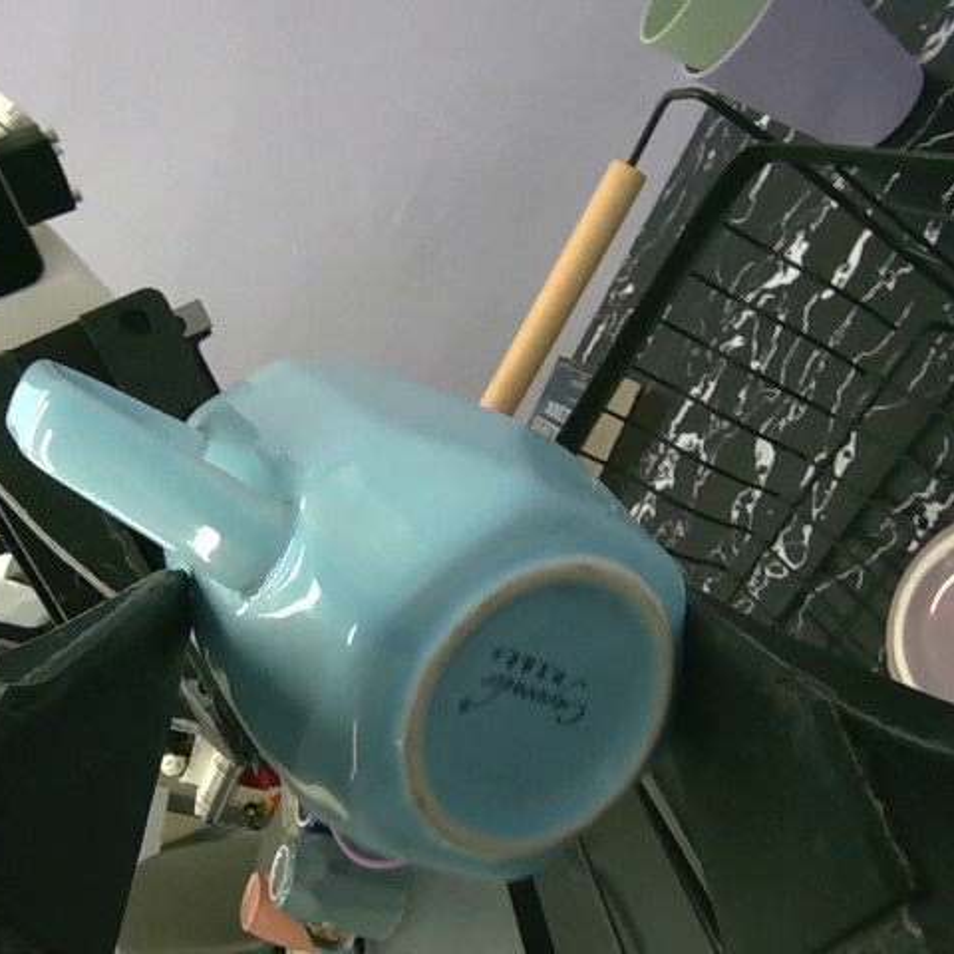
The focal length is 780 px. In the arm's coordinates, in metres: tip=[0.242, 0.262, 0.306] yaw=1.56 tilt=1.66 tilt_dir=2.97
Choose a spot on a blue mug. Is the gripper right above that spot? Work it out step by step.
Blue mug: pixel (446, 646)
Spot straight below the gripper: (416, 586)
Error right in the picture ≈ 0.030 m
Error up in the picture ≈ -0.041 m
Picture right, in the arm's axes = (cos(yaw), sin(yaw)) = (cos(1.56), sin(1.56)) = (0.011, 1.000)
Picture up, in the arm's axes = (-sin(yaw), cos(yaw)) = (-1.000, 0.011)
Move = error right · picture right + error up · picture up = 0.030 · (0.011, 1.000) + (-0.041) · (-1.000, 0.011) = (0.041, 0.030) m
Target = tip + move = (0.242, 0.262) + (0.041, 0.030) = (0.283, 0.292) m
Distance to move = √(0.041² + 0.030²) = 0.051 m
Lined up (within 0.02 m)? 0.051 ≥ 0.02, so no
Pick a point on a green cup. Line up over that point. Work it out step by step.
Green cup: pixel (698, 30)
Spot straight below the gripper: (416, 586)
Error right in the picture ≈ 0.105 m
Error up in the picture ≈ 0.400 m
Picture right, in the arm's axes = (cos(yaw), sin(yaw)) = (cos(1.56), sin(1.56)) = (0.011, 1.000)
Picture up, in the arm's axes = (-sin(yaw), cos(yaw)) = (-1.000, 0.011)
Move = error right · picture right + error up · picture up = 0.105 · (0.011, 1.000) + 0.400 · (-1.000, 0.011) = (-0.399, 0.109) m
Target = tip + move = (0.242, 0.262) + (-0.399, 0.109) = (-0.157, 0.371) m
Distance to move = √((-0.399)² + 0.109²) = 0.414 m
Already lined up (within 0.02 m)? 0.414 ≥ 0.02, so no
